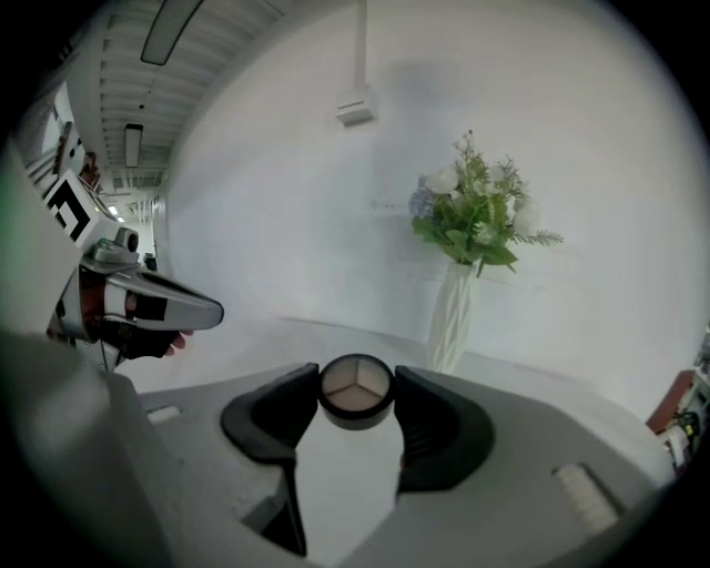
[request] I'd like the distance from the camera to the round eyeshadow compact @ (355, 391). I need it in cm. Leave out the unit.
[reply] 9.1
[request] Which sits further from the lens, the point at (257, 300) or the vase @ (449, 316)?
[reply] point at (257, 300)
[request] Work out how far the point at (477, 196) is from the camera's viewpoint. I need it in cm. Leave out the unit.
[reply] 15.6
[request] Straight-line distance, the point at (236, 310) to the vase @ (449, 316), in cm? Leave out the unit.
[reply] 93.2
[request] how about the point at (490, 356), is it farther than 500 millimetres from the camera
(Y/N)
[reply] N
